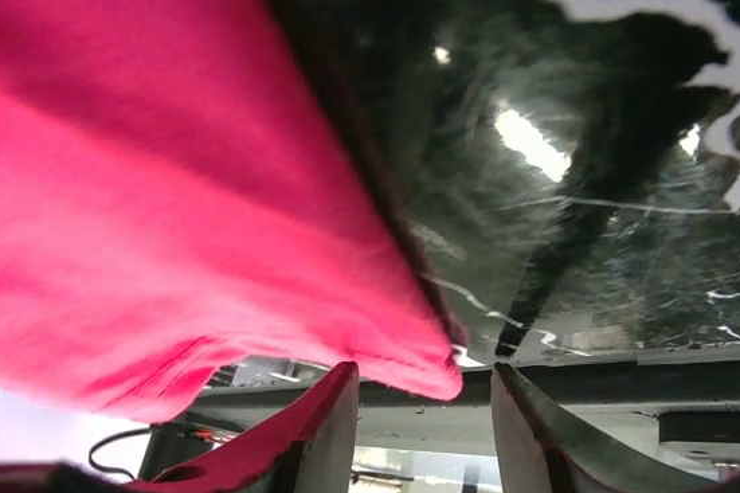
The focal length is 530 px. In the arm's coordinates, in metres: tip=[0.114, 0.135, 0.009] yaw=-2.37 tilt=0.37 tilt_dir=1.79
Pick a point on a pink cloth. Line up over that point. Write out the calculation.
Pink cloth: pixel (190, 226)
Where the gripper would land: (423, 375)
Gap right in the picture ≈ -0.037 m
Gap up in the picture ≈ 0.072 m
Picture right, in the arm's axes = (cos(yaw), sin(yaw)) = (cos(-2.37), sin(-2.37)) = (-0.717, -0.697)
Picture up, in the arm's axes = (-sin(yaw), cos(yaw)) = (0.697, -0.717)
Move = gap right × picture right + gap up × picture up = -0.037 × (-0.717, -0.697) + 0.072 × (0.697, -0.717) = (0.077, -0.026) m
Target = tip + move = (0.114, 0.135) + (0.077, -0.026) = (0.191, 0.109) m
Distance to move = √(0.077² + (-0.026)²) = 0.081 m
Lined up to begin with (within 0.02 m)? 0.081 ≥ 0.02, so no
